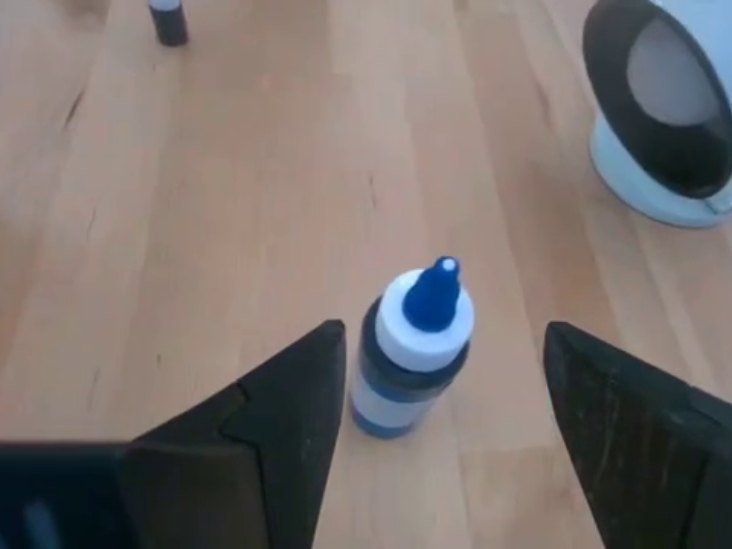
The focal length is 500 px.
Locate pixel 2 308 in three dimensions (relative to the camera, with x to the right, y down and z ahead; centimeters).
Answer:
(-15.5, 1.5, 22.2)

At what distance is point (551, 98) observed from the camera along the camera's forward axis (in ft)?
1.08

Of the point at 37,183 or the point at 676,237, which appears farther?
the point at 676,237

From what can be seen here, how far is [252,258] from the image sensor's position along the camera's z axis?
0.25 metres

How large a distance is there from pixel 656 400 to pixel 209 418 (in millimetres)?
62

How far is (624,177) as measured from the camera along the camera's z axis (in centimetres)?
28.7

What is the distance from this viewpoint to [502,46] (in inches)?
13.90

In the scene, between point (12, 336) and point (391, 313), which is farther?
point (12, 336)

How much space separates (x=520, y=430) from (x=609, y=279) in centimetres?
10.3

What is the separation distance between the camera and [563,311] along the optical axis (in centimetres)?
24.8

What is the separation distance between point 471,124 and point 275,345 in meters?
0.19

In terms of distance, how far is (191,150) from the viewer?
0.28 meters

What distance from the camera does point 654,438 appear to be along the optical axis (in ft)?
0.21

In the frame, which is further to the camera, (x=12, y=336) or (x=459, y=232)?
(x=459, y=232)

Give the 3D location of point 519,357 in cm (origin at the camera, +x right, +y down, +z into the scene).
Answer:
(7.4, 4.0, 23.3)

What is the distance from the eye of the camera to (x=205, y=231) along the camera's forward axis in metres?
0.25

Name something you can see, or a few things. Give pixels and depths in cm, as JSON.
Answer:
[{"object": "upright blue-capped bottle", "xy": [410, 354], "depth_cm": 13.6}]
